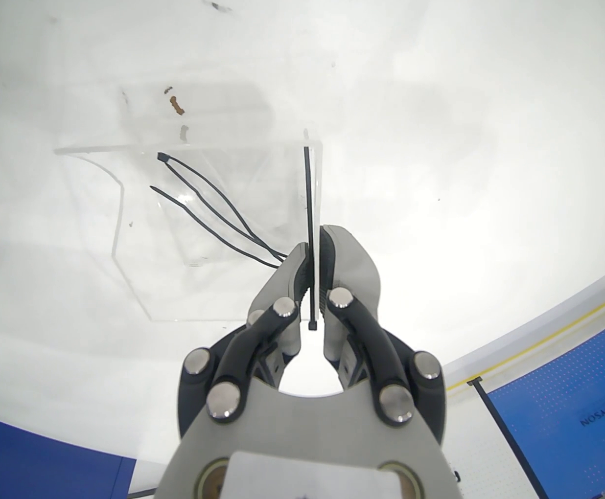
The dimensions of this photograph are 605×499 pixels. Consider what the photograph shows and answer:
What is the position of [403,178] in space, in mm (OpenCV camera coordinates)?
(64, -44, 142)

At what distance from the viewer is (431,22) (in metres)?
0.10

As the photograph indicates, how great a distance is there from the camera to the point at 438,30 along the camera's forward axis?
9.8 cm

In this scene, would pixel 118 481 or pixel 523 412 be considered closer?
pixel 118 481

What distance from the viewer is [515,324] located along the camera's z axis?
10.81 inches

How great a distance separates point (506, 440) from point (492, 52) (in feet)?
9.91

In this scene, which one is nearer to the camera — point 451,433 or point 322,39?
point 322,39

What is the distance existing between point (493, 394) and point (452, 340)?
9.165 ft

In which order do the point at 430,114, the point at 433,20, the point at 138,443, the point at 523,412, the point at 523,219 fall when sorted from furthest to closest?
the point at 523,412
the point at 138,443
the point at 523,219
the point at 430,114
the point at 433,20

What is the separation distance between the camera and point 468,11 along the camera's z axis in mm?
93

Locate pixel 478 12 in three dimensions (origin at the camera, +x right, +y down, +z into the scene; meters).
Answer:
(0.083, -0.111, 0.093)

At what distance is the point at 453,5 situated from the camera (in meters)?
0.09

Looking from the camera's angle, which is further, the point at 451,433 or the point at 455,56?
the point at 451,433

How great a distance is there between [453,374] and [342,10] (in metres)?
2.79

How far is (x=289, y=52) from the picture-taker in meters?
0.10

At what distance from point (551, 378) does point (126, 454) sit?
120.97 inches

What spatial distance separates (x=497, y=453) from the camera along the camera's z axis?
184.6 cm

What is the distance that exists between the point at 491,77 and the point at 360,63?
72 millimetres

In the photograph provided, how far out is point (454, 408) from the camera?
225.4 centimetres

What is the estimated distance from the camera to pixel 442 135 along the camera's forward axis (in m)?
0.13

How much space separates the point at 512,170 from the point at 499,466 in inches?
116.51

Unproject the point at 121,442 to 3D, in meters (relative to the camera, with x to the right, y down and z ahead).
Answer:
(-0.285, 0.306, 0.337)

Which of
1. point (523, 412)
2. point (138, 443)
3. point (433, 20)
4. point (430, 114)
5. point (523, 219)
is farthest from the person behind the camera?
point (523, 412)
